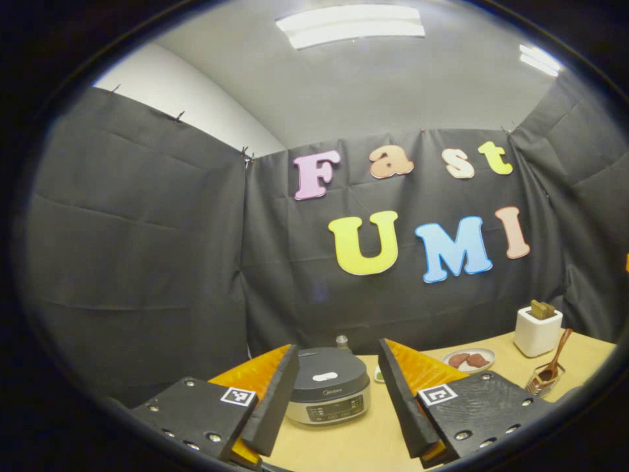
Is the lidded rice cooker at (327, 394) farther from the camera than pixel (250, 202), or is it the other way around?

Pixel (250, 202)

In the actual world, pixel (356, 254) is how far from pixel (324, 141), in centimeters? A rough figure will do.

Approximately 96cm

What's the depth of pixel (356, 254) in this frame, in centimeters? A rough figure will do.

Approximately 101cm

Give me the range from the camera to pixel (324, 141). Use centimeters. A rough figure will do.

Approximately 138cm

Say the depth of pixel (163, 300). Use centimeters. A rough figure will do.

Approximately 70cm

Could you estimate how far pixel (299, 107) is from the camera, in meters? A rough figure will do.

Approximately 2.37m

